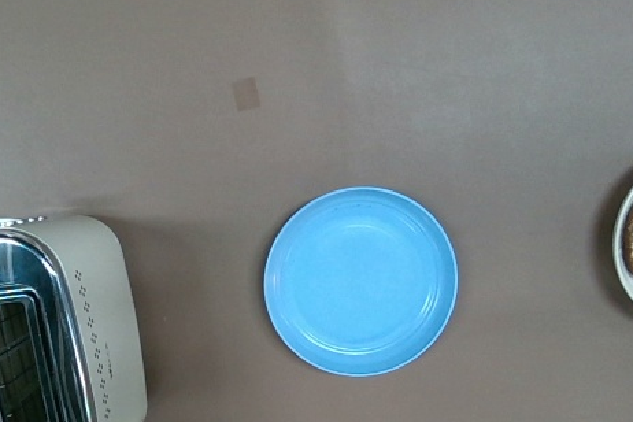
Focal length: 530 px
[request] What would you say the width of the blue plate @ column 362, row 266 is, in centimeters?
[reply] 19.8 cm
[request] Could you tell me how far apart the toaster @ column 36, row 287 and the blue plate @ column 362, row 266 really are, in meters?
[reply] 0.322 m
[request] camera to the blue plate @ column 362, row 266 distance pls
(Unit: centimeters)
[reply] 55.8 cm
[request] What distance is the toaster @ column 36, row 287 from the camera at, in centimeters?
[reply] 38.9 cm
